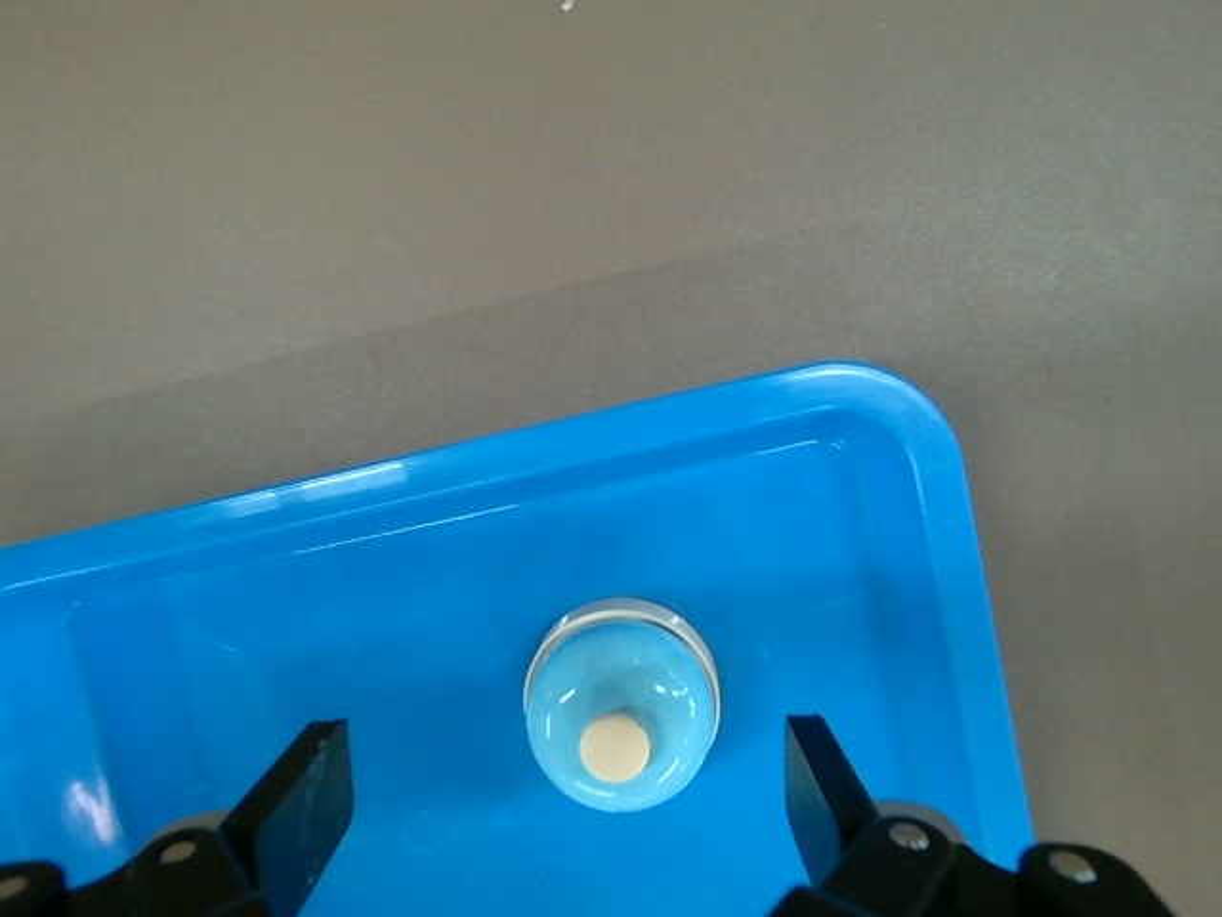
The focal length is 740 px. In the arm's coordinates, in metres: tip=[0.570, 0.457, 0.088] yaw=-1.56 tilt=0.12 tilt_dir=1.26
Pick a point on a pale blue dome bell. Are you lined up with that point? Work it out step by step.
Pale blue dome bell: pixel (621, 698)
Going straight down, the gripper lands at: (602, 639)
Gap right in the picture: about 0.007 m
Gap up in the picture: about -0.015 m
Picture right, in the arm's axes = (cos(yaw), sin(yaw)) = (cos(-1.56), sin(-1.56)) = (0.011, -1.000)
Picture up, in the arm's axes = (-sin(yaw), cos(yaw)) = (1.000, 0.011)
Move = gap right * picture right + gap up * picture up = 0.007 * (0.011, -1.000) + (-0.015) * (1.000, 0.011) = (-0.015, -0.007) m
Target = tip + move = (0.570, 0.457) + (-0.015, -0.007) = (0.555, 0.450) m
Length of the move = sqrt((-0.015)^2 + (-0.007)^2) = 0.017 m
Lined up (within 0.02 m)? 0.017 < 0.02, so yes
